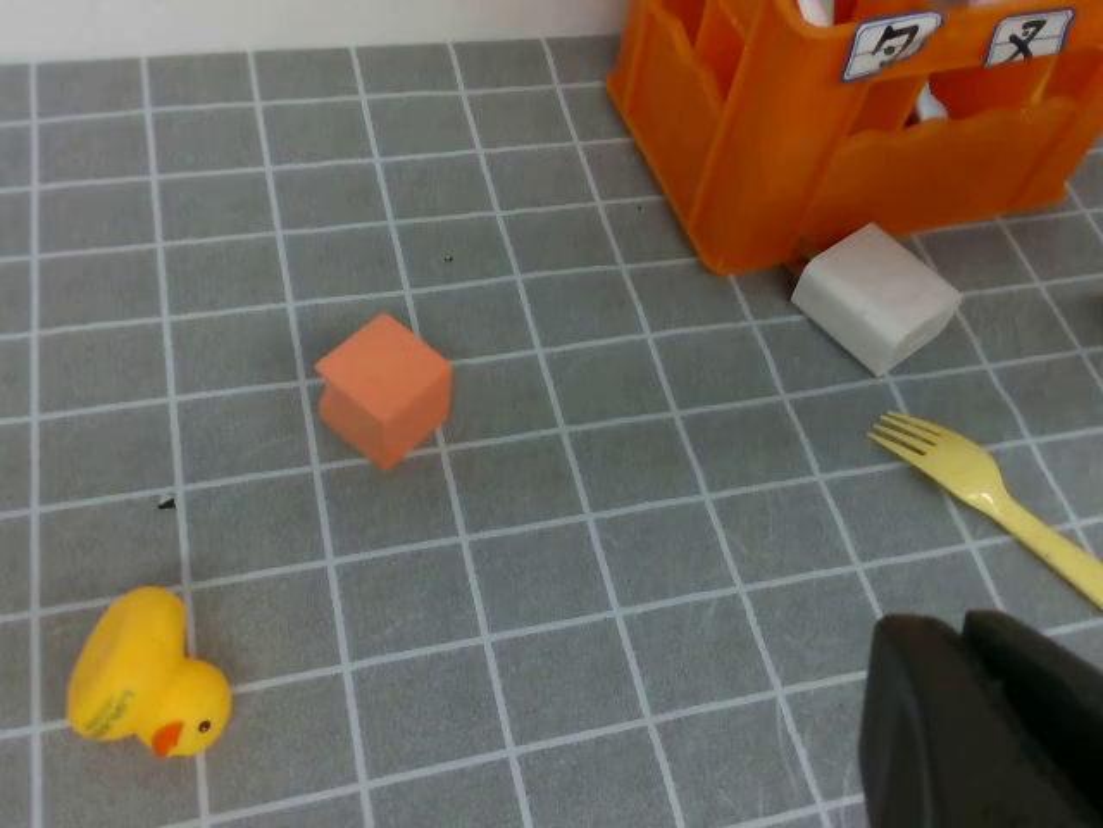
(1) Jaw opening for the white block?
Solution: Something like 6.2 cm.
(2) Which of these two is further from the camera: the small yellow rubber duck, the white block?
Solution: The white block is farther.
